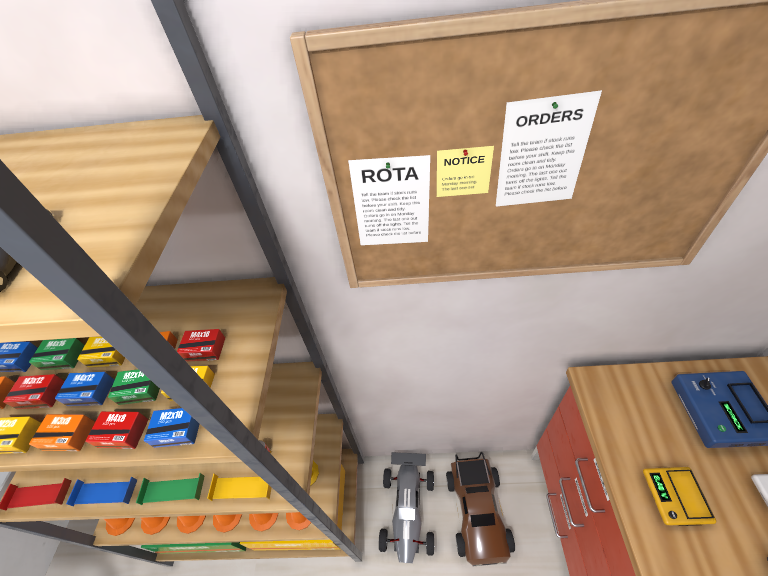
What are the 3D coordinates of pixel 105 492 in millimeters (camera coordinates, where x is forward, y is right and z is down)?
(1054, -737, 541)

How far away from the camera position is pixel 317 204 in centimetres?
81.2

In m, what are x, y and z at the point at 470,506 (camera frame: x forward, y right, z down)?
(1.676, 0.364, 0.920)

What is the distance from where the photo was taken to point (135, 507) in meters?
1.026

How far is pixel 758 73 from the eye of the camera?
0.615 meters

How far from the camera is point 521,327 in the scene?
115.1cm

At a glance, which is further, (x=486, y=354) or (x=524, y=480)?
(x=524, y=480)

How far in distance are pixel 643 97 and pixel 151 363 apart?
804mm

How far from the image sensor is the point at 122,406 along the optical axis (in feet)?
2.525

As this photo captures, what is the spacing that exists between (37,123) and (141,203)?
0.374m

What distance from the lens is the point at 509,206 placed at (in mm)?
804

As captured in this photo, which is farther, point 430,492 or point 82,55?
point 430,492

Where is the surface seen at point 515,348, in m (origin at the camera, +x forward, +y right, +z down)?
(1.237, 0.408, 0.188)

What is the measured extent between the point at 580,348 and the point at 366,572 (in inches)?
50.90

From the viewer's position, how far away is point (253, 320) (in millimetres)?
878

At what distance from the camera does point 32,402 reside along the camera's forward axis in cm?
76.4

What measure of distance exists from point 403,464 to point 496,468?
0.429 metres

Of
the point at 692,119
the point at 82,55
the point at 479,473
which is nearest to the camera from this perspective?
the point at 82,55

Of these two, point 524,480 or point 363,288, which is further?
point 524,480

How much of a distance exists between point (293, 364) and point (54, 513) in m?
0.703

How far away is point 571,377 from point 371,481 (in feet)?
3.696

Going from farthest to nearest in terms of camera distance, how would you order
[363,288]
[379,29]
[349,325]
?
1. [349,325]
2. [363,288]
3. [379,29]

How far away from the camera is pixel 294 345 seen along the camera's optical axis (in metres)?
1.210
